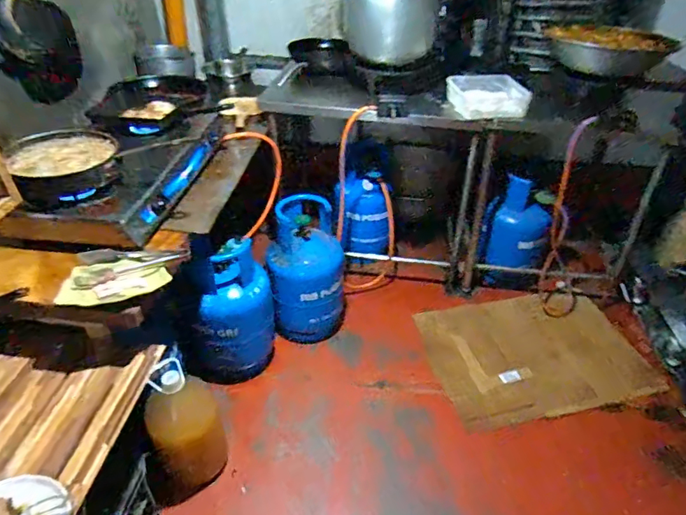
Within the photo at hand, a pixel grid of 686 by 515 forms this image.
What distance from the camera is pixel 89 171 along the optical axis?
1.217 meters

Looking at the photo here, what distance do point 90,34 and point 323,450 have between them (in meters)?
1.637

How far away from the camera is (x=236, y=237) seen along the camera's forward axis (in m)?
1.638

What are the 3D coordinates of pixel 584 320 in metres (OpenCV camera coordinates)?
(1.006, 0.264, 1.911)

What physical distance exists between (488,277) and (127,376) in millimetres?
1577

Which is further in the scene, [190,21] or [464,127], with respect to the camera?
[190,21]

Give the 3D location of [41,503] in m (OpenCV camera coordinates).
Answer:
(-0.512, 0.418, 0.836)

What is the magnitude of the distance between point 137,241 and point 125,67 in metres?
1.027

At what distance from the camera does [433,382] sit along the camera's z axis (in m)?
1.811

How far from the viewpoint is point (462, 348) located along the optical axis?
1.867 metres

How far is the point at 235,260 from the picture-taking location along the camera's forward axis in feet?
5.278

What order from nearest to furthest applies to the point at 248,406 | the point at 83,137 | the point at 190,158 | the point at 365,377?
1. the point at 83,137
2. the point at 190,158
3. the point at 248,406
4. the point at 365,377

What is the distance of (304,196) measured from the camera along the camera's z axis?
5.625 ft

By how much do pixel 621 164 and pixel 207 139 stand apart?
1.501 meters

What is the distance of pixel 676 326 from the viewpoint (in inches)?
64.43

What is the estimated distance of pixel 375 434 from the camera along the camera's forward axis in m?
1.650

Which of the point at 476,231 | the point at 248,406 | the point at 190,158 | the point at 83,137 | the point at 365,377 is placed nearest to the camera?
the point at 83,137

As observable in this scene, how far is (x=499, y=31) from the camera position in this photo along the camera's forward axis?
2.052 metres

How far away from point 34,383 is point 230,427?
63.9 centimetres

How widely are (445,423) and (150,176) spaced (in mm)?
1263

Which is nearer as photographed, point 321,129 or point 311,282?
point 311,282

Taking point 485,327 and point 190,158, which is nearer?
point 190,158

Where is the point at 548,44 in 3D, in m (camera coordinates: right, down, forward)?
(0.827, -0.855, 1.851)
